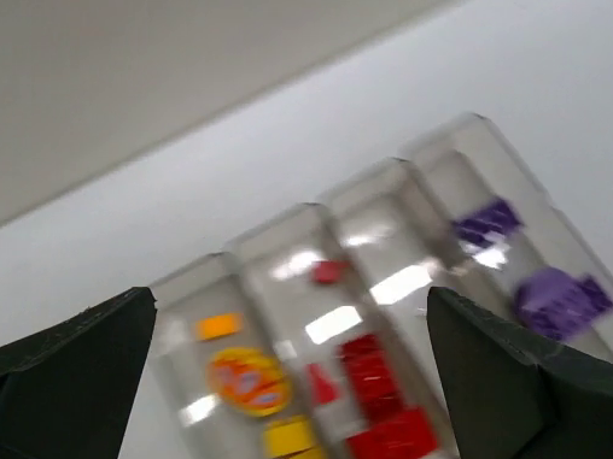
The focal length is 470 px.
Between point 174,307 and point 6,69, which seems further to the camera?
point 174,307

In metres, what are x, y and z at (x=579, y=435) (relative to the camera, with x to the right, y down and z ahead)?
(0.039, 0.030, 0.067)

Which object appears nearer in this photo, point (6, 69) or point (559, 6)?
point (6, 69)

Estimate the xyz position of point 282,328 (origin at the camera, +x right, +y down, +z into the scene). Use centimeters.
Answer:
(-2.0, 8.4, 39.7)

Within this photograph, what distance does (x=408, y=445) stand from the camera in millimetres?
328

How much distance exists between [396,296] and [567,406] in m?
0.337

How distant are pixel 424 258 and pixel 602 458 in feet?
1.175

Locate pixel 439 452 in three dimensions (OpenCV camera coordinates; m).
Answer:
(0.104, 0.174, 0.360)

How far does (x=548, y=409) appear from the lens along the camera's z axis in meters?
0.075

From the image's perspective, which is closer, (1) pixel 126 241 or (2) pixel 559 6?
(1) pixel 126 241

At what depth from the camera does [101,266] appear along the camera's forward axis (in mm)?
421

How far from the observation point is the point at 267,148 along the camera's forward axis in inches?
17.97

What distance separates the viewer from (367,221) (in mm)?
428

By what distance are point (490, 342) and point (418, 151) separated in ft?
1.219

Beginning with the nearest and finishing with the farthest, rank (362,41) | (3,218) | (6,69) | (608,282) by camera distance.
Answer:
(6,69) < (608,282) < (3,218) < (362,41)

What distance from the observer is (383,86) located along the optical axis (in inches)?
18.76

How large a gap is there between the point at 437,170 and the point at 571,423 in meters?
0.392

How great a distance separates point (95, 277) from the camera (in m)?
0.417

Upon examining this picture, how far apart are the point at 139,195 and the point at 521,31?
42.2 cm

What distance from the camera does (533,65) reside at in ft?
1.575

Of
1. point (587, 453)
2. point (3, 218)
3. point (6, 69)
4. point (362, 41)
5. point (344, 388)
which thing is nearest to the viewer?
point (587, 453)

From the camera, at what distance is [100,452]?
0.370 feet

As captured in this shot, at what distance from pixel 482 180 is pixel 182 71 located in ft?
0.925
